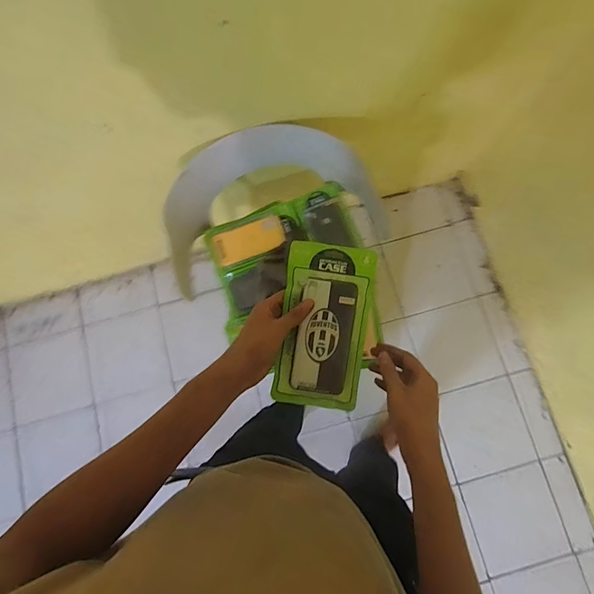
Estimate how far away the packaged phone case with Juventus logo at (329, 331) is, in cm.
48.1
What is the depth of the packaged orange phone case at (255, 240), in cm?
86.5
